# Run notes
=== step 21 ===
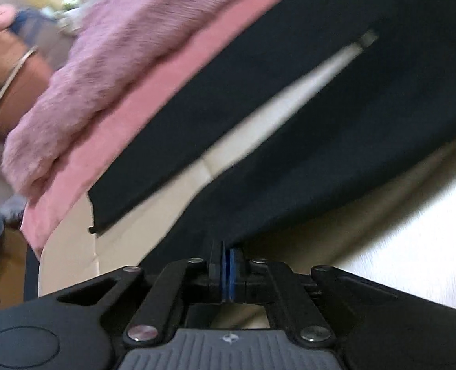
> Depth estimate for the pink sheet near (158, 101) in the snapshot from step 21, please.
Around 43.3 cm
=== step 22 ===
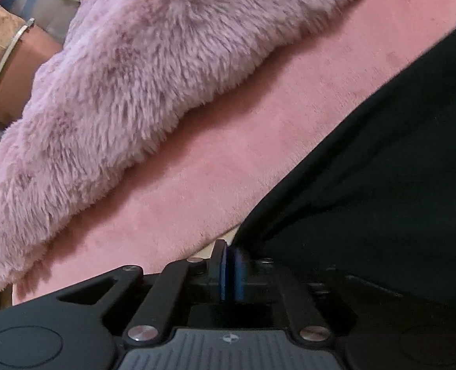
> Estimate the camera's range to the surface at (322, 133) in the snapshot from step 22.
Around 17.0 cm
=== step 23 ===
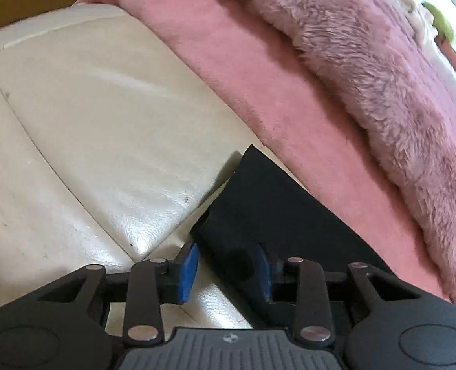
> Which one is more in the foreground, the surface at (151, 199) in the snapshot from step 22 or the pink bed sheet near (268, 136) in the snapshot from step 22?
The pink bed sheet near (268, 136) in the snapshot from step 22
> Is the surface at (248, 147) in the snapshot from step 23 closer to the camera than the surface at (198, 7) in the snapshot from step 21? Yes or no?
Yes
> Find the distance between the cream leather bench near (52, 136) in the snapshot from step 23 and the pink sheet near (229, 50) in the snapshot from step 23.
Around 19.6 cm
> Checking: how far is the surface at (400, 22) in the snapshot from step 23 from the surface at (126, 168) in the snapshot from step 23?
Around 182.5 cm
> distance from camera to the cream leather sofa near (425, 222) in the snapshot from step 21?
Around 14.7 cm
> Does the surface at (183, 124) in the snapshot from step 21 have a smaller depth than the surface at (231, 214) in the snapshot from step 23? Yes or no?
No
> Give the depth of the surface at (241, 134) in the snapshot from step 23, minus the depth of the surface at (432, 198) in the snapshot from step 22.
15.6 cm
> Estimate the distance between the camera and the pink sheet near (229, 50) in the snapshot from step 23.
Around 28.1 cm
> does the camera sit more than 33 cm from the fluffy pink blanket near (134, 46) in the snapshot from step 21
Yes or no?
Yes
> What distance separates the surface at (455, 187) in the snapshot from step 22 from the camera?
Around 10.1 cm
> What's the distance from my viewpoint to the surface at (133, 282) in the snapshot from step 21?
Around 8.6 cm
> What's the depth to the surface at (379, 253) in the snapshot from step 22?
Around 11.7 cm
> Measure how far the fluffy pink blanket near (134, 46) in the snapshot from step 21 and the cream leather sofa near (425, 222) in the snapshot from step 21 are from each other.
Around 45.6 cm
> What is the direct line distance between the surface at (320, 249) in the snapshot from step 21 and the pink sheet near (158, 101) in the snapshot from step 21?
Around 35.0 cm
